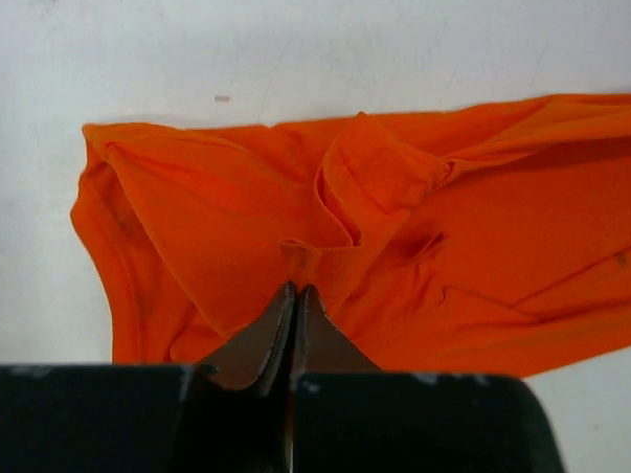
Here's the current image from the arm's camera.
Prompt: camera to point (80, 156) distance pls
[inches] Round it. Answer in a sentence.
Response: The depth of point (80, 156) is 11 in.

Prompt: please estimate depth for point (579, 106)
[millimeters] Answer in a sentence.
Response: The range from the camera to point (579, 106) is 337 mm.

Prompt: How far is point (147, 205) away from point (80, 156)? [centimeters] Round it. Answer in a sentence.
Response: Measured in 3D, the distance from point (147, 205) to point (80, 156) is 6 cm.

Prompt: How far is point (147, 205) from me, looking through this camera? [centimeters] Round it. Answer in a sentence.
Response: Measured from the camera, point (147, 205) is 26 cm away.

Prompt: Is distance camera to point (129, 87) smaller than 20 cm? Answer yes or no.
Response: No.

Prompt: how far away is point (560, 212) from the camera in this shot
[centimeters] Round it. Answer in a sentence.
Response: Point (560, 212) appears at a camera distance of 34 cm.

